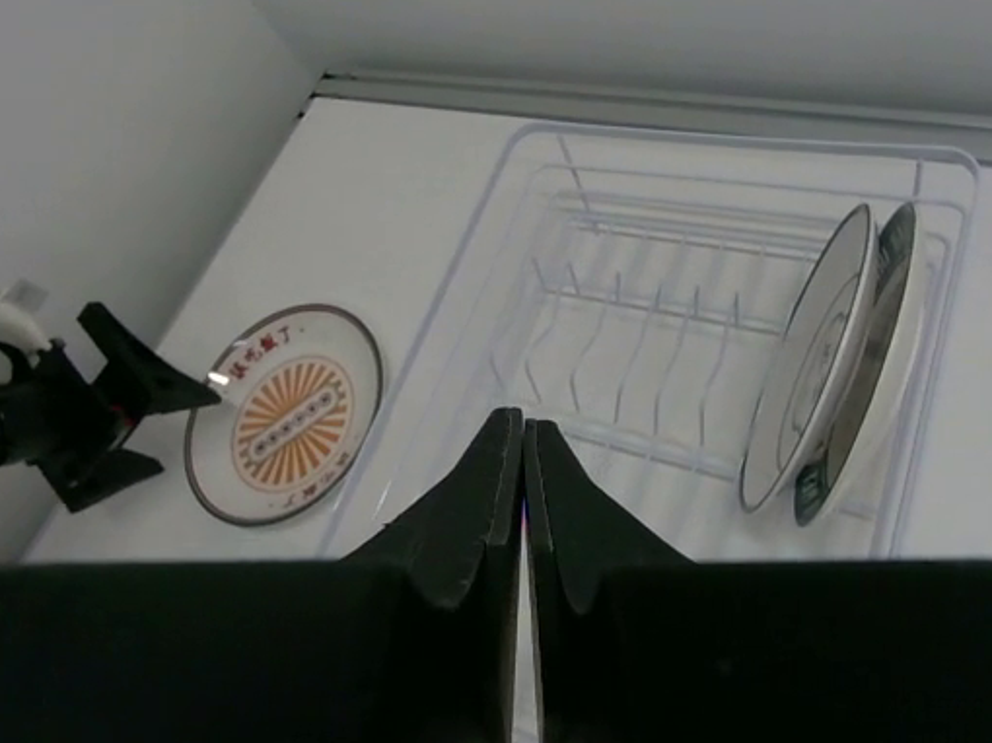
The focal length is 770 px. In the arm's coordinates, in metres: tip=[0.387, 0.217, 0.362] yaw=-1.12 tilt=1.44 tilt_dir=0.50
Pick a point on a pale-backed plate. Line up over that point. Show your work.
Pale-backed plate: pixel (806, 372)
Spot straight below the gripper: (763, 684)
Offset right in the image ~ 0.060 m
Offset up in the image ~ 0.147 m
Image right, in the arm's axes = (cos(yaw), sin(yaw)) = (cos(-1.12), sin(-1.12)) = (0.436, -0.900)
Image up, in the arm's axes = (-sin(yaw), cos(yaw)) = (0.900, 0.436)
Move = offset right * image right + offset up * image up = 0.060 * (0.436, -0.900) + 0.147 * (0.900, 0.436) = (0.158, 0.010) m
Goal = tip + move = (0.387, 0.217) + (0.158, 0.010) = (0.545, 0.227) m
Length of the move = sqrt(0.158**2 + 0.010**2) = 0.158 m
Already lined up (within 0.02 m)? 0.158 >= 0.02, so no
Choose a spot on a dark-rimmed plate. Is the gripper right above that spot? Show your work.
Dark-rimmed plate: pixel (889, 308)
Spot straight below the gripper: (763, 684)
Offset right in the image ~ 0.100 m
Offset up in the image ~ 0.129 m
Image right, in the arm's axes = (cos(yaw), sin(yaw)) = (cos(-1.12), sin(-1.12)) = (0.436, -0.900)
Image up, in the arm's axes = (-sin(yaw), cos(yaw)) = (0.900, 0.436)
Move = offset right * image right + offset up * image up = 0.100 * (0.436, -0.900) + 0.129 * (0.900, 0.436) = (0.160, -0.034) m
Goal = tip + move = (0.387, 0.217) + (0.160, -0.034) = (0.547, 0.183) m
Length of the move = sqrt(0.160**2 + (-0.034)**2) = 0.164 m
Lined up (within 0.02 m)? 0.164 >= 0.02, so no
